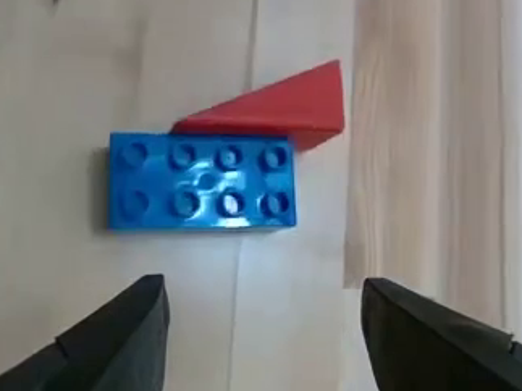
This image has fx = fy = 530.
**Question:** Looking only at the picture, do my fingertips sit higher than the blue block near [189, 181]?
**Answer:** No.

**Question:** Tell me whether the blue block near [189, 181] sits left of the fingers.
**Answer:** Yes.

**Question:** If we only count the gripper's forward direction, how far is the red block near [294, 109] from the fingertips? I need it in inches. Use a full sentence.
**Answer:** Along where the gripper points, the separation between its tips and the red block near [294, 109] is 3.4 in.

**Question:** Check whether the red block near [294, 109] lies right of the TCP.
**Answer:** Yes.

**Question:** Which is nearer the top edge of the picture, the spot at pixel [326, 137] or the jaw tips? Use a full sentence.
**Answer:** The spot at pixel [326, 137] is nearer the top of the picture than the jaw tips.

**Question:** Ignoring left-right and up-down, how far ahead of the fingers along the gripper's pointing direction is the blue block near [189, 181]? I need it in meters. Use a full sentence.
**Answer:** The fingertips would draw level with the blue block near [189, 181] after a forward move of 0.075 m.

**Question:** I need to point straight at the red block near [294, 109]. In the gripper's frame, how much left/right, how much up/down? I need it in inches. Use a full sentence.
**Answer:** In gripper coordinates, pointing the fingers straight at the red block near [294, 109] calls for a shift of 0.6 in right and 0.9 in up.

